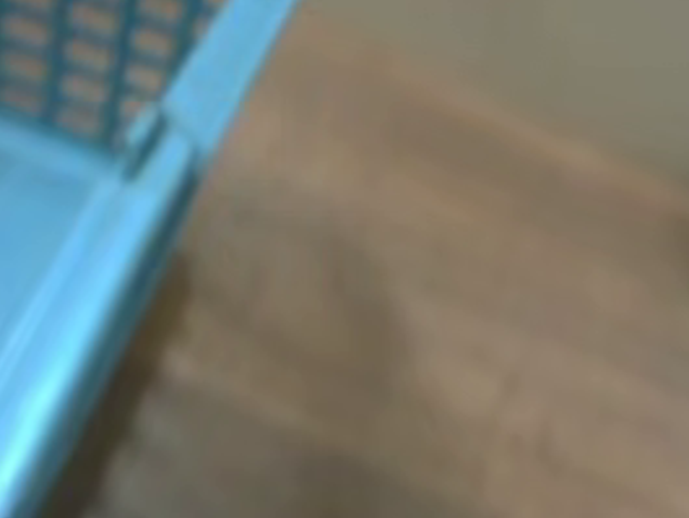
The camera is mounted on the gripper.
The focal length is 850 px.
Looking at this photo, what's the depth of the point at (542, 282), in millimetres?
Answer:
Roughly 595 millimeters from the viewpoint.
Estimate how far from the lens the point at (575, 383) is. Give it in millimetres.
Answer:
544 millimeters, roughly.
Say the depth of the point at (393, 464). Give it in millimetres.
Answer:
Approximately 469 millimeters.
